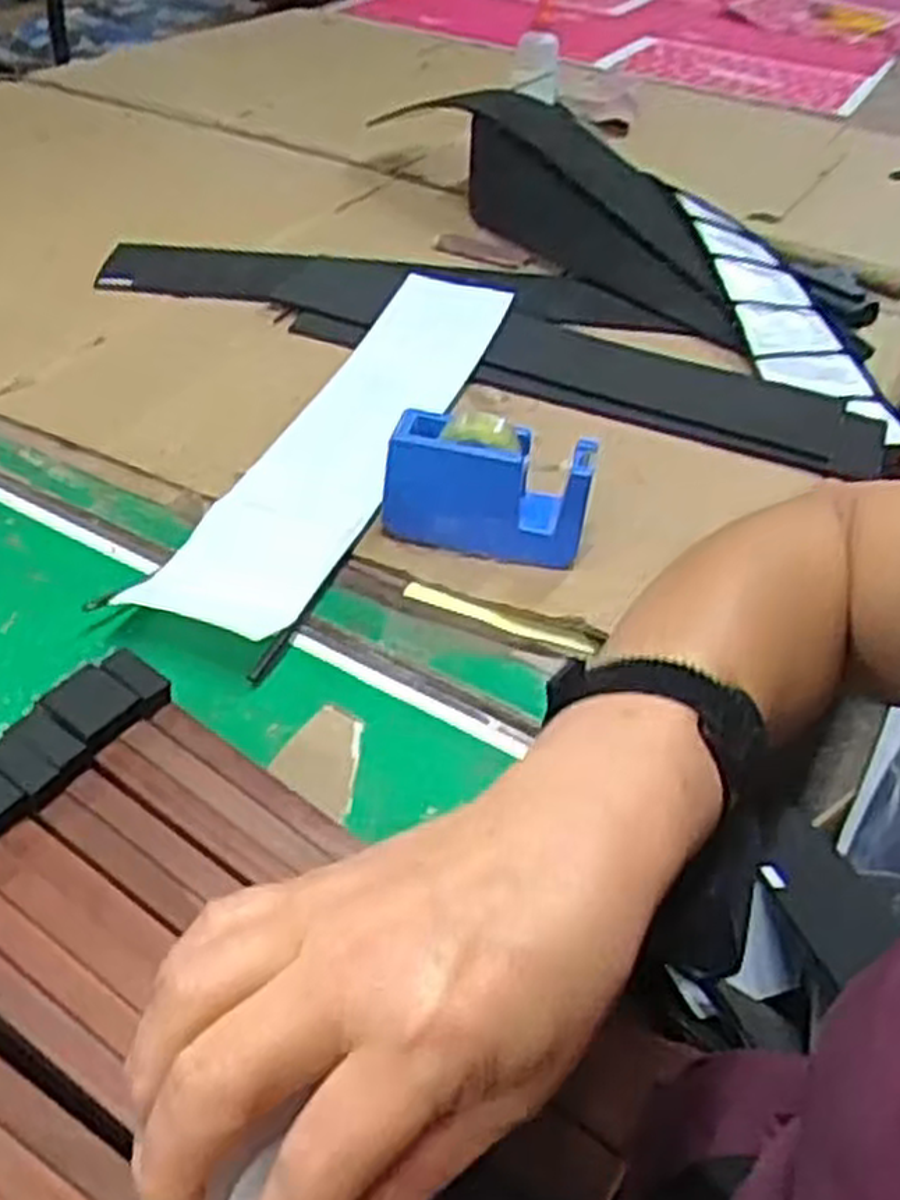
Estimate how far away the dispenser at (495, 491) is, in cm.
69.3
